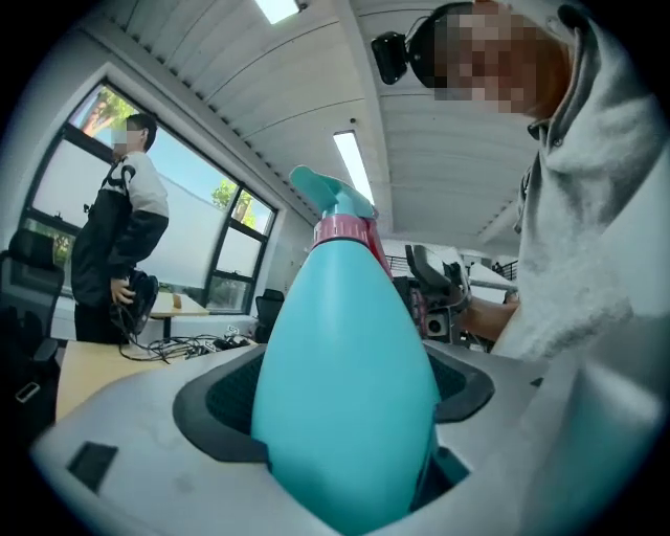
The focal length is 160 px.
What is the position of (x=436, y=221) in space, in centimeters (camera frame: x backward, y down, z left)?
(-268.0, -87.7, -187.6)

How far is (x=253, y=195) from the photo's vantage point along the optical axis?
2.503 metres

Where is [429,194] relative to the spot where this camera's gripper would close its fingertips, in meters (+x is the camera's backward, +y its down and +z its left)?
(-1.944, -1.151, -1.369)

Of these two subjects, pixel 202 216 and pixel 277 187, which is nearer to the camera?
pixel 202 216

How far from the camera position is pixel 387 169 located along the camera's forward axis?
162.6 centimetres

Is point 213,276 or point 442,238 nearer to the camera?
point 213,276

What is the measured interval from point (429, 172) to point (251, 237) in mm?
2978

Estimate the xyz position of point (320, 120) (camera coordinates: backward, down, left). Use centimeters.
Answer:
(-132.8, -157.0, 18.2)

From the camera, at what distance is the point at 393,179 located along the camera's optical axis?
2002 mm

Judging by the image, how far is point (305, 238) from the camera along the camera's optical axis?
3.692 m

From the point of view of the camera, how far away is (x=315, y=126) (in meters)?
1.402

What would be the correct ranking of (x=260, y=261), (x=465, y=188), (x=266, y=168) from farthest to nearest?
(x=260, y=261), (x=266, y=168), (x=465, y=188)

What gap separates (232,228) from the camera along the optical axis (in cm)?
227.5

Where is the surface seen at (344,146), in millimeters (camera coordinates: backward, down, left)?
(-1275, -1144, -66)

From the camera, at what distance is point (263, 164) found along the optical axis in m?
2.109

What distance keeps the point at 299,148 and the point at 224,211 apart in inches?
59.43

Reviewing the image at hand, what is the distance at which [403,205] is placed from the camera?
2519 mm

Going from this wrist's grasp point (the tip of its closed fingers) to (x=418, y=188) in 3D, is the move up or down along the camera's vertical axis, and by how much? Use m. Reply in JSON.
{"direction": "up", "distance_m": 1.201}

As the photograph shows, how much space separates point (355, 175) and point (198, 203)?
7.193 ft

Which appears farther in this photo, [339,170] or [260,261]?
[260,261]

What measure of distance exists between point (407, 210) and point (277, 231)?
2464 millimetres

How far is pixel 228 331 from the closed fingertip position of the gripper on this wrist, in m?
0.914

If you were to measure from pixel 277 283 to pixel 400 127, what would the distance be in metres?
2.963

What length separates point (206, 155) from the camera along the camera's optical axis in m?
1.559

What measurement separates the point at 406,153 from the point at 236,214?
104.17 inches

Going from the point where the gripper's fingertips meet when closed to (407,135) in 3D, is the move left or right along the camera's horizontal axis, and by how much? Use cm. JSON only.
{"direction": "right", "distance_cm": 71.9}

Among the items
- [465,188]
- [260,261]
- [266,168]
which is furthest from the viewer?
[260,261]
